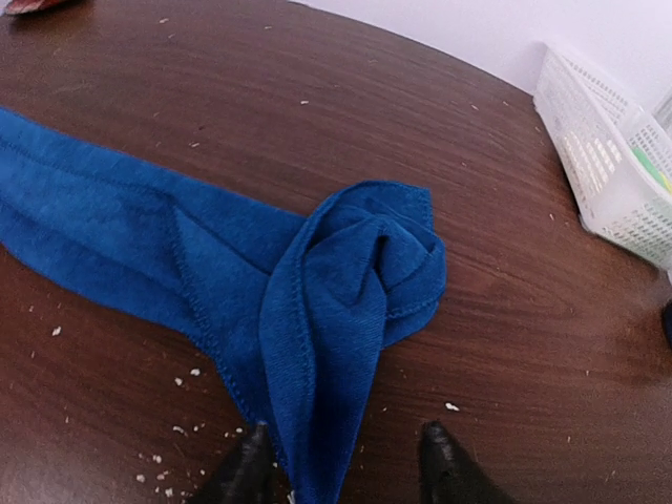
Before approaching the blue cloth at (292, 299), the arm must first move 23 millimetres left and 5 millimetres up.
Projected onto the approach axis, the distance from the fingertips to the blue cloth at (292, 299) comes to 70 millimetres.
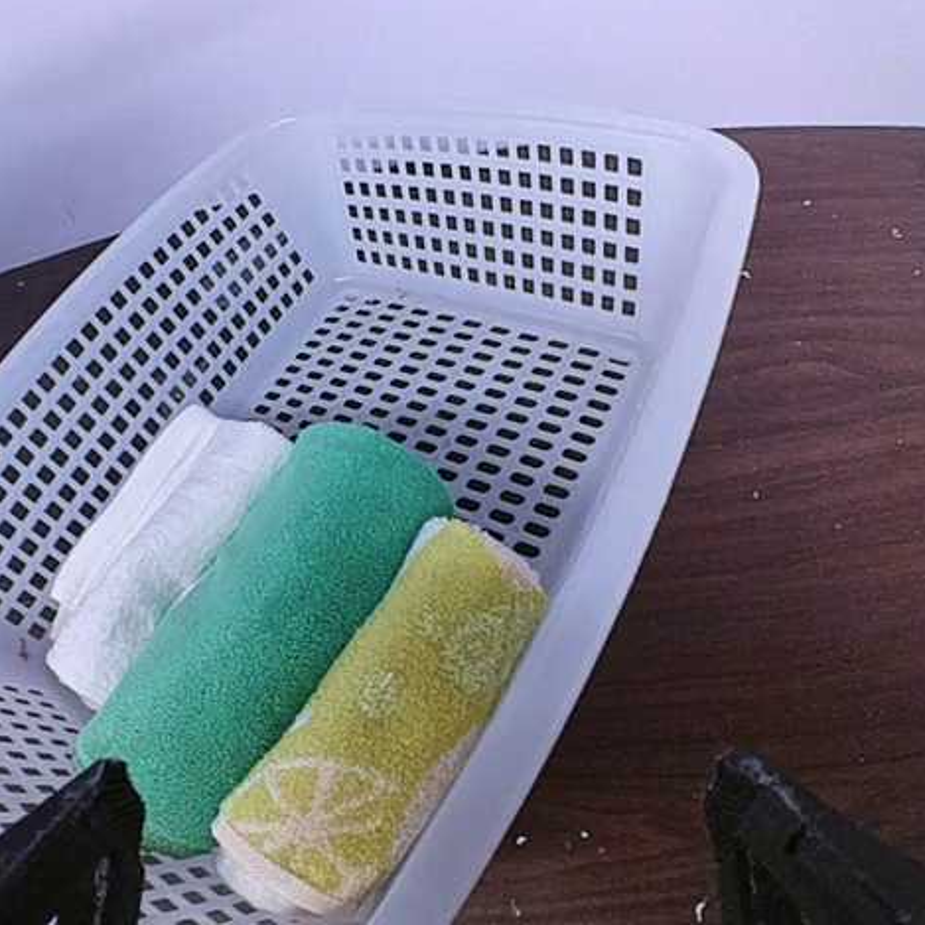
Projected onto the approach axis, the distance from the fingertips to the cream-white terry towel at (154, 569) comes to 135 millimetres.
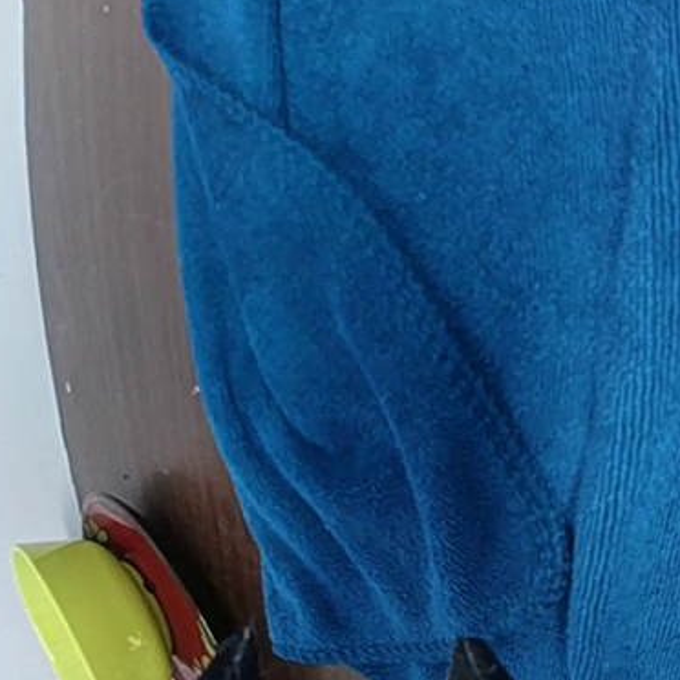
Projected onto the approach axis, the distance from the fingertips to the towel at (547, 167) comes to 38 millimetres.
